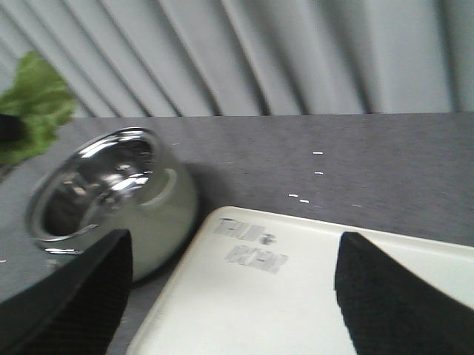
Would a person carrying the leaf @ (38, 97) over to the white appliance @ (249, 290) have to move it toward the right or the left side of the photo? Right
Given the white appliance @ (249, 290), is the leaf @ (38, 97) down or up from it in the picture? Up
